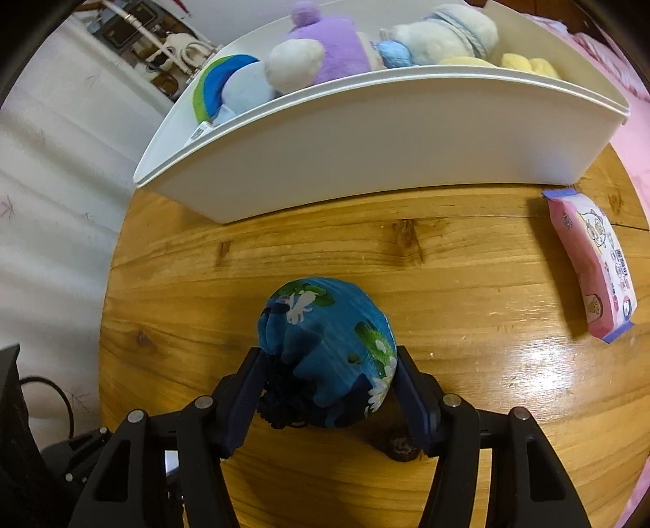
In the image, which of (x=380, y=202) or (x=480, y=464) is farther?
(x=380, y=202)

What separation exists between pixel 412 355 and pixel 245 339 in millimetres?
104

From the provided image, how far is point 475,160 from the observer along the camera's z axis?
0.103 metres

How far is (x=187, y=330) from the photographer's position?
0.592 feet

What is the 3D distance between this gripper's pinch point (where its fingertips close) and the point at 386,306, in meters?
0.040

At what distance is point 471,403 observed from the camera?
0.102 metres

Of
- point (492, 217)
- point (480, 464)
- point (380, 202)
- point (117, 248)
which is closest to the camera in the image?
point (480, 464)

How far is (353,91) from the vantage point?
0.234 ft

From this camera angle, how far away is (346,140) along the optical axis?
0.331 ft

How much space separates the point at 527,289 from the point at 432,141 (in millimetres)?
91

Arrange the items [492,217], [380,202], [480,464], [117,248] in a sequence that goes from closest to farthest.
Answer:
[480,464] → [492,217] → [380,202] → [117,248]

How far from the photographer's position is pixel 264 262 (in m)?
0.166

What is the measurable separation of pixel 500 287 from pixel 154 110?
740mm

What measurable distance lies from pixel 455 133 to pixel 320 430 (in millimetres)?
167

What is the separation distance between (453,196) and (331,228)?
0.079m

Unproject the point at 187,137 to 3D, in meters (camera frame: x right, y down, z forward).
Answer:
(-0.118, -0.126, 0.160)

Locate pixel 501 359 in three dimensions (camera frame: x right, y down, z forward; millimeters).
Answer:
(89, 37, 102)

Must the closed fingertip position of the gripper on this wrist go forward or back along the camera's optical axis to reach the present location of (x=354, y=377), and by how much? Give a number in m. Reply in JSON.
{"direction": "back", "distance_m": 0.035}

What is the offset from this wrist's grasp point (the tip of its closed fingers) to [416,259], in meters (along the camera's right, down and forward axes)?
(0.047, -0.051, 0.002)

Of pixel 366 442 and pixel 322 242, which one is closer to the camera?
pixel 366 442

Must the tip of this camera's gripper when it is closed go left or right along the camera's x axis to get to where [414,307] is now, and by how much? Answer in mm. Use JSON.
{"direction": "right", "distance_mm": 44}

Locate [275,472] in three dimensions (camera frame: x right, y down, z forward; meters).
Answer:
(-0.034, 0.120, 0.127)

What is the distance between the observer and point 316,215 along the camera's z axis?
0.161 m

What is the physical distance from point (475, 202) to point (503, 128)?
0.182 feet

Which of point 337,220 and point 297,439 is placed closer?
point 297,439

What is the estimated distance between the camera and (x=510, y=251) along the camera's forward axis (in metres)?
0.112

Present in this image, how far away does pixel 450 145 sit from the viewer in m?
0.096
